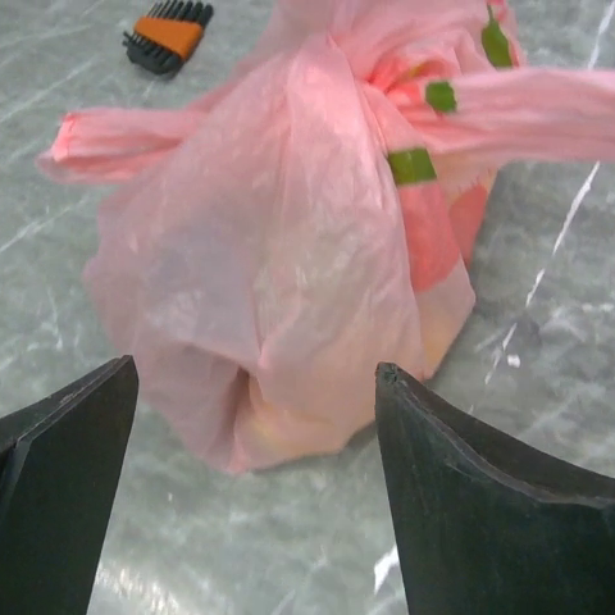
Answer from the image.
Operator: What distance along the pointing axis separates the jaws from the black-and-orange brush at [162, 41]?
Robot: 13.6 inches
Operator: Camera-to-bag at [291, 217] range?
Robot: 8.4 inches
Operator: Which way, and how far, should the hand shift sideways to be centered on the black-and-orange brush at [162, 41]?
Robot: 3.2 inches to the left
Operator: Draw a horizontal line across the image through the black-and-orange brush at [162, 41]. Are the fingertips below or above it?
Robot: below
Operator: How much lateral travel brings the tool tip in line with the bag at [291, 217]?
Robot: 0.5 inches to the right
